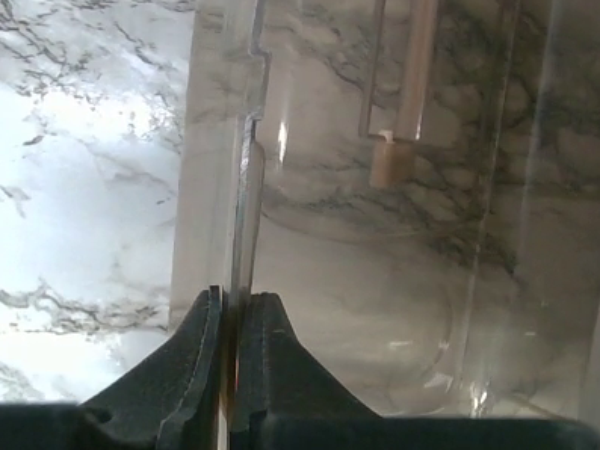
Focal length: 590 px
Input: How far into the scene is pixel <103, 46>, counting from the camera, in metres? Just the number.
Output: 0.278
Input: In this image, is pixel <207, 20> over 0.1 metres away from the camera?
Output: Yes
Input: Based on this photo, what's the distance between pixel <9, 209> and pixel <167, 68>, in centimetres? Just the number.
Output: 10.2
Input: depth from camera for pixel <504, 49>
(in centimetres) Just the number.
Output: 32.4
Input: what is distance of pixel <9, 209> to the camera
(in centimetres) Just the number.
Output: 27.6
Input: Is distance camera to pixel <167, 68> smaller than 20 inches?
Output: Yes
